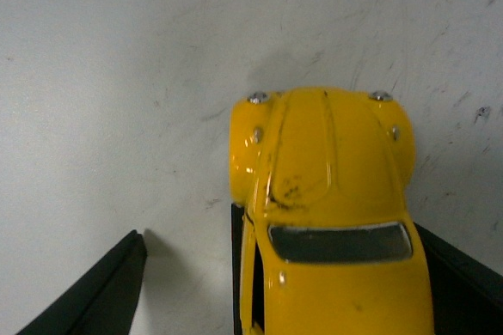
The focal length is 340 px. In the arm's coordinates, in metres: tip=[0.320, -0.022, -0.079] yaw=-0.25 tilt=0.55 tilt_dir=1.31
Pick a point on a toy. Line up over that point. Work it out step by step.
Toy: at (322, 206)
Spot straight below the gripper: (254, 235)
Offset right in the image ≈ 0.011 m
Offset up in the image ≈ 0.012 m
Image right, in the arm's axes = (cos(yaw), sin(yaw)) = (cos(-0.25), sin(-0.25)) = (0.969, -0.247)
Image up, in the arm's axes = (-sin(yaw), cos(yaw)) = (0.247, 0.969)
Move = offset right · image right + offset up · image up = 0.011 · (0.969, -0.247) + 0.012 · (0.247, 0.969) = (0.014, 0.009) m
New position = tip + move = (0.320, -0.022) + (0.014, 0.009) = (0.334, -0.013) m
Length of the move = √(0.014² + 0.009²) = 0.017 m
Already lined up (within 0.02 m)? 0.017 < 0.02, so yes
